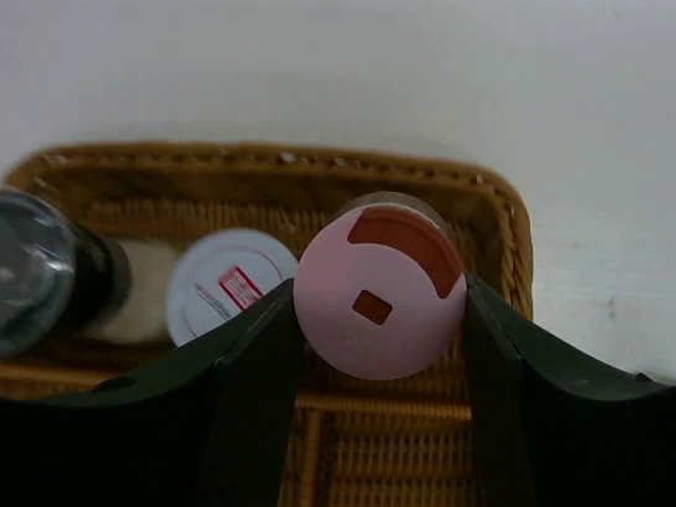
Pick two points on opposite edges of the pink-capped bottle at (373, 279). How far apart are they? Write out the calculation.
Physical size ≈ 4.8 cm
Edge pixels: (323, 229), (445, 352)
Size in the image = sqrt((445 - 323)^2 + (352 - 229)^2) = 173 px
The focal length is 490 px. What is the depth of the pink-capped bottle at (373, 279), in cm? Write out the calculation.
Depth = focal length * physical size / size in the image = 490 * 4.8 / 173 = 13.6 cm
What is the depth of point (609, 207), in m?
0.32
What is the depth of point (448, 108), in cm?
33.7
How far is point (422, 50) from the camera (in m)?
0.35
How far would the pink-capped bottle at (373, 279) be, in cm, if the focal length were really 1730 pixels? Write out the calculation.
Depth = focal length * physical size / size in the image = 1730 * 4.8 / 173 = 48.0 cm
